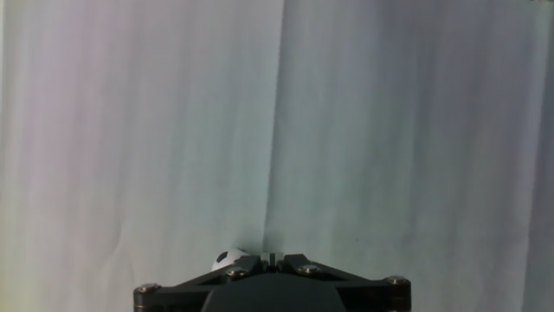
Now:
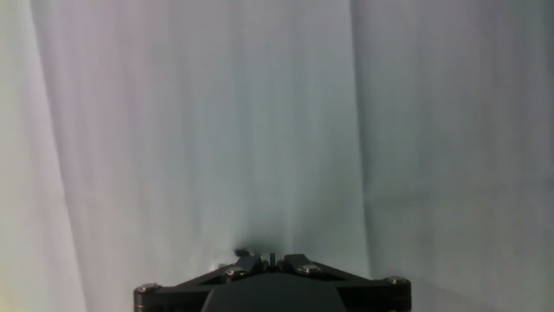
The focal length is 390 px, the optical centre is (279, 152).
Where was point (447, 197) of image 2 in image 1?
[329, 243]
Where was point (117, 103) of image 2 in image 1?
[64, 125]
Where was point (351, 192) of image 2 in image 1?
[255, 230]
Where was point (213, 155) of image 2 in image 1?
[143, 183]
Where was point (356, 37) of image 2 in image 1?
[276, 108]
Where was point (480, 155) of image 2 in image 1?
[357, 214]
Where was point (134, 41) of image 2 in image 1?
[90, 76]
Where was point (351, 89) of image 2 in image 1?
[267, 147]
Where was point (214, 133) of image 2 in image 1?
[147, 164]
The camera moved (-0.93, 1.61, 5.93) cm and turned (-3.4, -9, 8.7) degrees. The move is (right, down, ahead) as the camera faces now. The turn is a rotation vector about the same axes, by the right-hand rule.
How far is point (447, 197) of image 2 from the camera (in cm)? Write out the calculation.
Same point in image 1: (329, 243)
Lens distortion: small
Corrected for the turn = (329, 243) rotated by (3.4, 9, -8.7) degrees = (404, 208)
Parallax in x = 404 - 447 = -43 px
Pixels from centre = 404 - 279 = 125 px
Depth = (focal length * move right - pixels from centre * move ahead) / parallax = (390 * (-0.93) - 125 * 5.93) / (-43) = (-362.7 - 741.25) / (-43) = -1103.95 / (-43) = 25.7 cm
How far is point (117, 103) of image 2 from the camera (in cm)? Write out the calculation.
Same point in image 1: (64, 125)
Lens distortion: small
Corrected for the turn = (64, 125) rotated by (3.4, 9, -8.7) degrees = (134, 131)
Parallax in y = 131 - 103 = 28 px
Pixels from centre = 131 - 152 = -21 px
Depth = (focal length * move down - pixels from centre * move ahead) / parallax = (390 * 1.61 - (-21) * 5.93) / 28 = (627.9 - (-124.53)) / 28 = 752.43 / 28 = 26.9 cm
